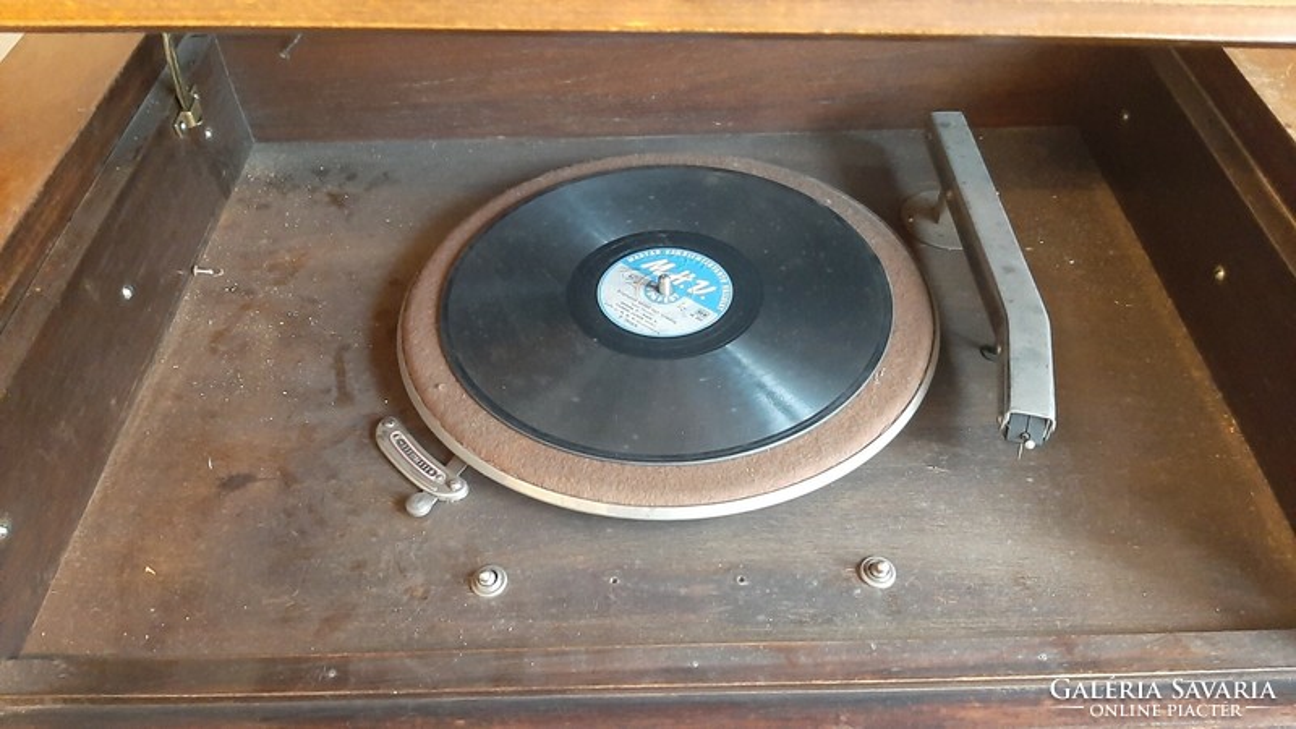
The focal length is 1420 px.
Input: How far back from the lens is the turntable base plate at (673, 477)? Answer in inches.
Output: 29.0 inches
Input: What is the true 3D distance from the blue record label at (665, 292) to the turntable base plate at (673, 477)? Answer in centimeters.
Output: 13.9 centimeters
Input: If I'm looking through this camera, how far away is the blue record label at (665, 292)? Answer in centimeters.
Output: 83.2 centimeters
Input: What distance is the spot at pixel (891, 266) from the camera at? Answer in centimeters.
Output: 85.1 centimeters
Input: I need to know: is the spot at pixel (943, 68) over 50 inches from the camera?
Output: nope
